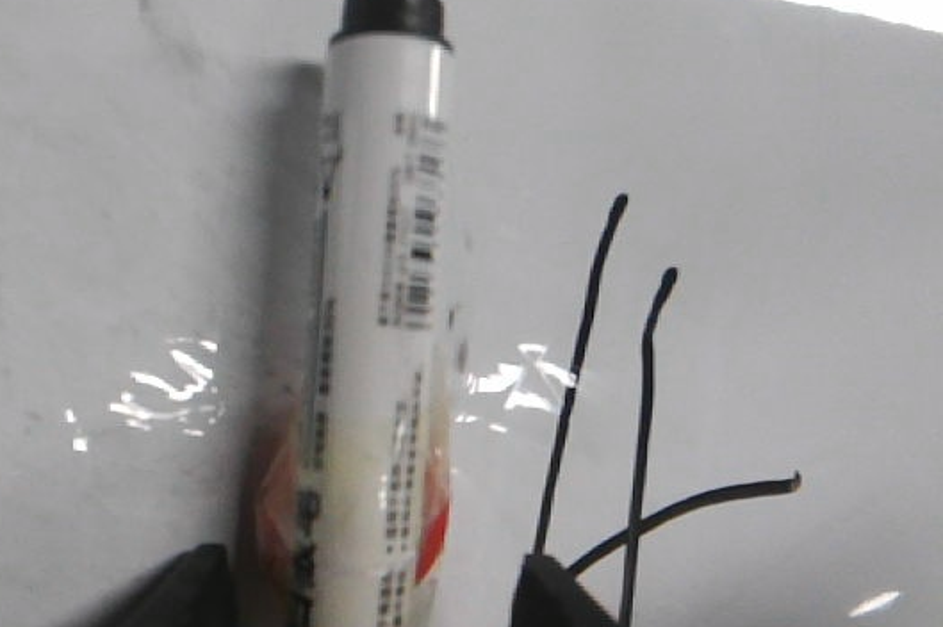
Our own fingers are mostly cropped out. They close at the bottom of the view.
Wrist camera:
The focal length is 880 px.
How far vertically does the marker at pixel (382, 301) sit from the gripper's forward line, in the gripper's own frame? Answer in centimeters. -> Up by 4.2 cm
